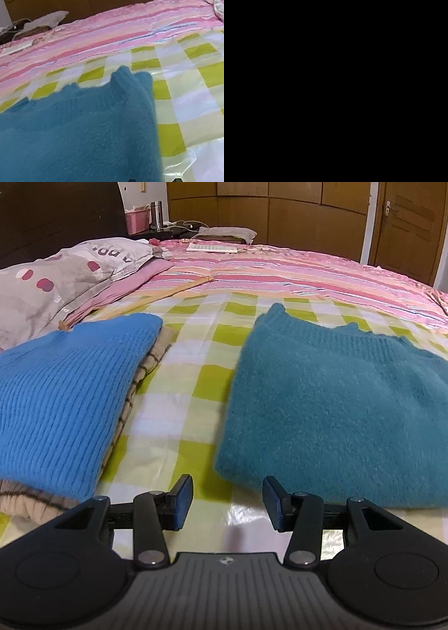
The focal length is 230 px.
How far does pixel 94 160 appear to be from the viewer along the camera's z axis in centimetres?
22.8

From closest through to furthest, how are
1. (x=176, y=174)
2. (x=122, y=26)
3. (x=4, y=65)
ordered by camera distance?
(x=176, y=174) < (x=122, y=26) < (x=4, y=65)

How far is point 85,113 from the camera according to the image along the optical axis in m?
0.293

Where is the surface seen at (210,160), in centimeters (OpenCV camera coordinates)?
(9.8, 6.9, 21.4)

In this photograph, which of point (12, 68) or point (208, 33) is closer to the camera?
point (208, 33)

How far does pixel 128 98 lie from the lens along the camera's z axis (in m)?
0.276

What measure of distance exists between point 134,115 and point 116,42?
448mm

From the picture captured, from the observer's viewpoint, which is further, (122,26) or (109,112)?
(122,26)

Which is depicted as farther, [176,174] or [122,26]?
[122,26]

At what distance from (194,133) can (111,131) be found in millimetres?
96

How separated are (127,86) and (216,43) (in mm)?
266

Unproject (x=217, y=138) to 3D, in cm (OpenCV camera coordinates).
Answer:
(11.5, 5.1, 23.6)

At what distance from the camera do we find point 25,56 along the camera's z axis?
3.000 feet

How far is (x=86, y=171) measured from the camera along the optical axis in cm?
22.2

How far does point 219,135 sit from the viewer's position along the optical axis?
238 mm

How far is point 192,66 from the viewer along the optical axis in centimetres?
39.1

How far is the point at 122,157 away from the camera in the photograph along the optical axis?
0.215m

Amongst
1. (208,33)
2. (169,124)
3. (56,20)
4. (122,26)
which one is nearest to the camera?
(169,124)

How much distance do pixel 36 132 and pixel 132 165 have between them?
0.151 m

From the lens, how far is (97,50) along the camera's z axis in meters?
0.650

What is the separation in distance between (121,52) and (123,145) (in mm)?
377

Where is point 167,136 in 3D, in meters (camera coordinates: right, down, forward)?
(0.065, 0.054, 0.268)

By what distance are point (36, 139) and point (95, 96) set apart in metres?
0.099
